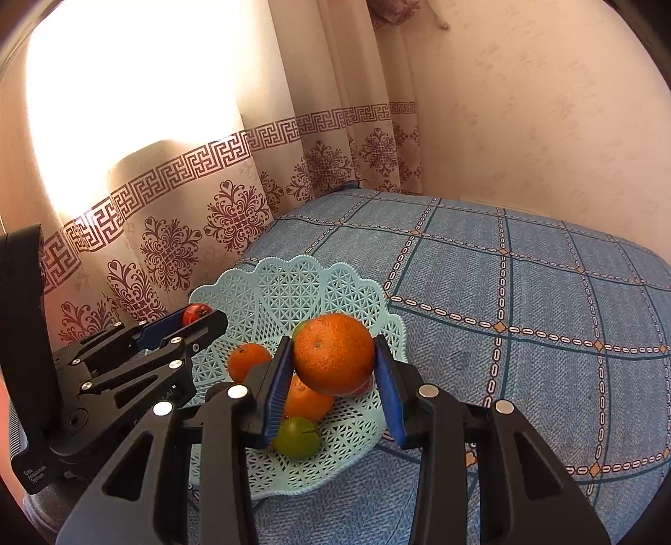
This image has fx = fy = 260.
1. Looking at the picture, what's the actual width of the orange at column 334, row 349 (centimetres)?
3.4cm.
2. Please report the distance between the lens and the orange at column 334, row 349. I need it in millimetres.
100mm.
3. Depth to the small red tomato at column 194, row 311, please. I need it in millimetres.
162mm.
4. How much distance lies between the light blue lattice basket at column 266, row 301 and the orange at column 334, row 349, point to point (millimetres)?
173mm.
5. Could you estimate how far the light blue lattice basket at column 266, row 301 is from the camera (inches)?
10.2in.
